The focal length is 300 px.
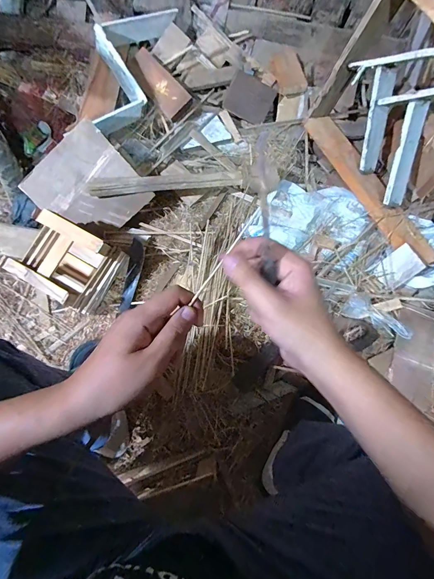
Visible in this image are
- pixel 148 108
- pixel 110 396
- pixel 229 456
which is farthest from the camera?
pixel 148 108

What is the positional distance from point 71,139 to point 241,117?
58.7cm

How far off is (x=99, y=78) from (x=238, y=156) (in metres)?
0.52

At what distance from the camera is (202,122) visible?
41.41 inches

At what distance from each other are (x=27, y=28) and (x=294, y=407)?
151.2 centimetres

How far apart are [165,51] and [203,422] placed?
1.22m

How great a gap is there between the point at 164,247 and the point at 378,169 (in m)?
0.76

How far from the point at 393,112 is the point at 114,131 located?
2.883 ft

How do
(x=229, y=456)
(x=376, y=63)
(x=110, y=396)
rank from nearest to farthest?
1. (x=110, y=396)
2. (x=229, y=456)
3. (x=376, y=63)

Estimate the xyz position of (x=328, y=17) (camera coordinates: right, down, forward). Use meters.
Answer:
(0.407, -0.992, 1.089)

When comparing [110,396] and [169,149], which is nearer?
[110,396]

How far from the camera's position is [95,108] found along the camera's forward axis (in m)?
1.01

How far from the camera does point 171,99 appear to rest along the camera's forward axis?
101.8 cm

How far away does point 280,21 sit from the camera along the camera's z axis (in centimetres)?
108.5

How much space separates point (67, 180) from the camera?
89.3 cm

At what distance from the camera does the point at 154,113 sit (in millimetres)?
1028

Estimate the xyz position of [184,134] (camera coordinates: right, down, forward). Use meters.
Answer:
(-0.112, -0.534, 1.033)

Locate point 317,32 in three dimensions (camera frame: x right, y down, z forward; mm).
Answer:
(362, -924, 1073)

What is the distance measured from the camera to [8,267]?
0.72m

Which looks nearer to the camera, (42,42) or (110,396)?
(110,396)

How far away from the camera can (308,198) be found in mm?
935

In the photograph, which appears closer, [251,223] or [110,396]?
[110,396]

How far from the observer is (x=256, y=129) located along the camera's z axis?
1.07m
